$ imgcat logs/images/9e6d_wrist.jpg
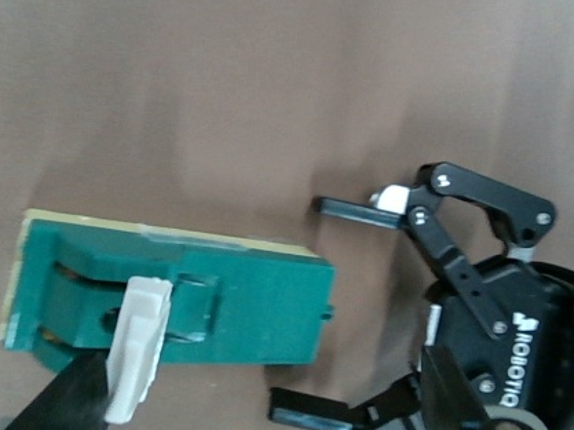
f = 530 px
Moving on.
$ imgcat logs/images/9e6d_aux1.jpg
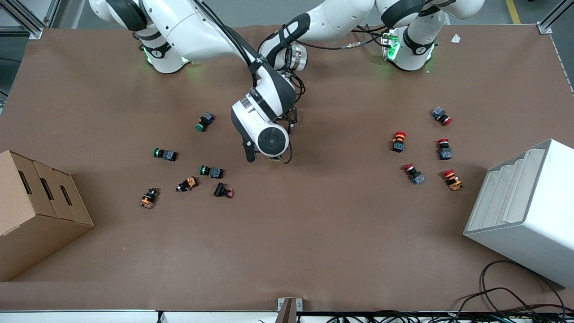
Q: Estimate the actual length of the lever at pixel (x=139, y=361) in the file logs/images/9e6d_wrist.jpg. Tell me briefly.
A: 39 millimeters end to end.
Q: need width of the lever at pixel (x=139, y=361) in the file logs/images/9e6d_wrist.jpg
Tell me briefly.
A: 13 millimeters wide.
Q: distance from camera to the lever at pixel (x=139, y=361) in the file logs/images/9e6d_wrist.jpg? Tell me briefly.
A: 142 millimeters from the camera.
